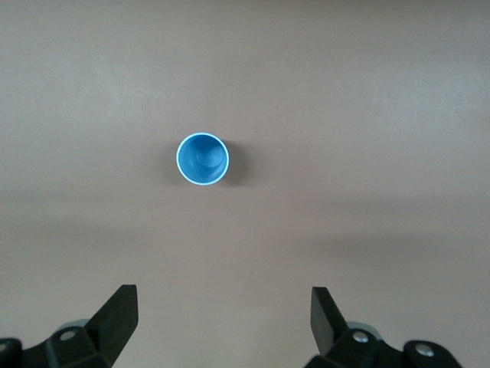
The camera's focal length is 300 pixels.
Input: State whether the light-blue cup @ (203, 157) appears left or right of the gripper. Answer in a sentence.
Output: Pretty sure it's left.
Input: State the up/down offset of the light-blue cup @ (203, 157) from the gripper's pointing line in the gripper's own frame. A rough figure will do. Answer in a sentence.
Output: Offset is 7 cm up.
